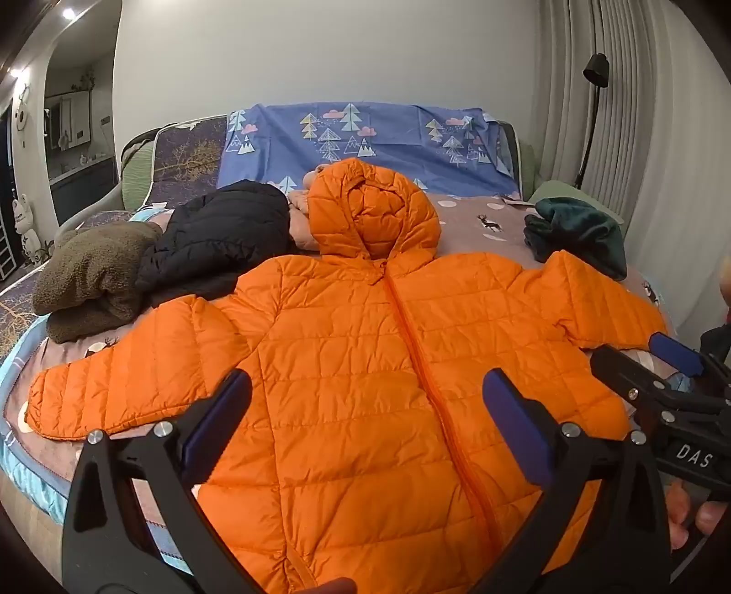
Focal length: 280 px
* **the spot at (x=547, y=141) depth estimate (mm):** 1275
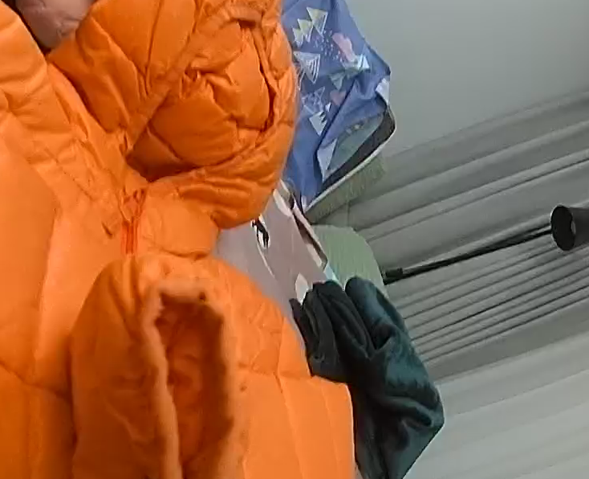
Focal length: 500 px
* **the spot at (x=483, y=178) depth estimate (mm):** 1740
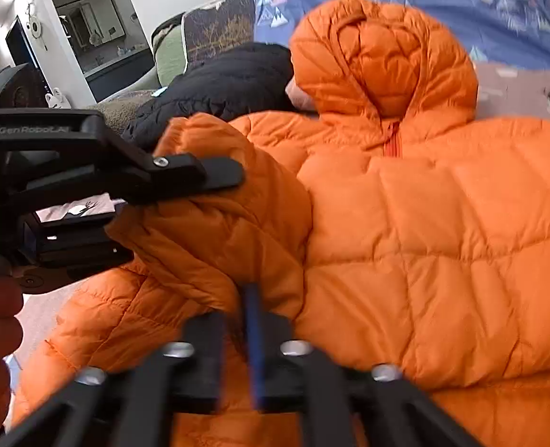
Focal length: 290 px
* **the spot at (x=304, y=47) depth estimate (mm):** 305
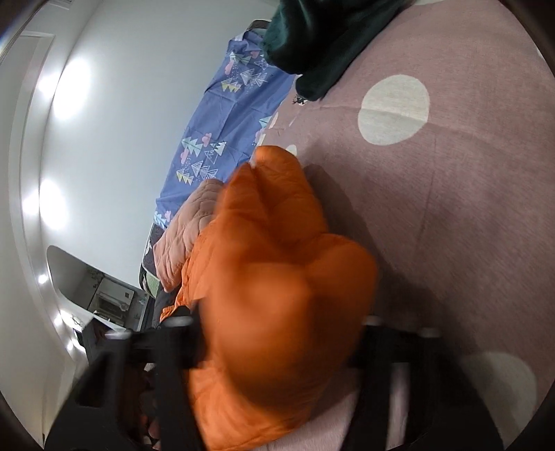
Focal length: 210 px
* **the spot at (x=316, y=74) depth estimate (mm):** 224
